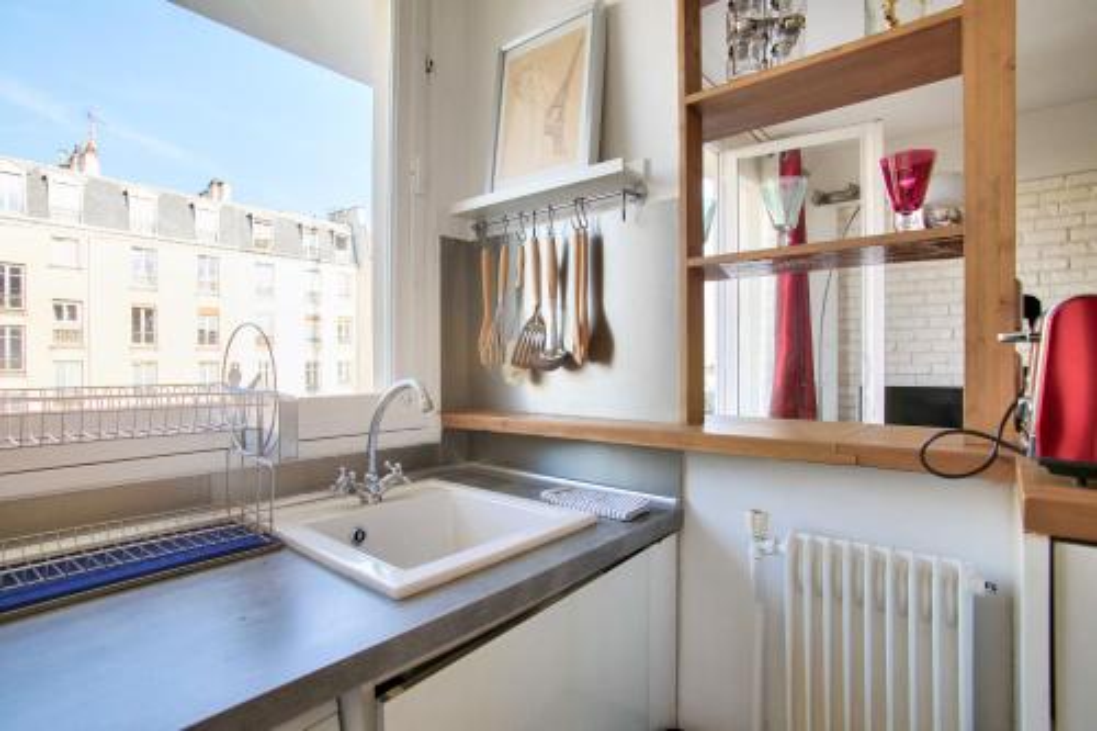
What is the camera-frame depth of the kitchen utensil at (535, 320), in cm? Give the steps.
Opposite edges: (537, 237), (517, 368)
Real size parallel to the image plane ≈ 37.3 cm
Size in the image = sqrt((537 - 517)^2 + (368 - 237)^2) = 133 px
Focal length ≈ 560 px
Depth = focal length * real size / size in the image = 560 * 37.3 / 133 = 157.1 cm
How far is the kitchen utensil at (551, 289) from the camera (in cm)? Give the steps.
Opposite edges: (556, 237), (547, 371)
Real size parallel to the image plane ≈ 37.0 cm
Size in the image = sqrt((556 - 547)^2 + (371 - 237)^2) = 134 px
Depth = focal length * real size / size in the image = 560 * 37.0 / 134 = 154.6 cm
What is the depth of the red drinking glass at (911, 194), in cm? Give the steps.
Opposite edges: (906, 149), (906, 229)
Real size parallel to the image plane ≈ 15.6 cm
Size in the image = 229 - 149 = 80 px
Depth = focal length * real size / size in the image = 560 * 15.6 / 80 = 109.2 cm
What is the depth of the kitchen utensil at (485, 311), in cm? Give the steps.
Opposite edges: (487, 244), (484, 364)
Real size parallel to the image plane ≈ 36.3 cm
Size in the image = sqrt((487 - 484)^2 + (364 - 244)^2) = 120 px
Depth = focal length * real size / size in the image = 560 * 36.3 / 120 = 169.4 cm
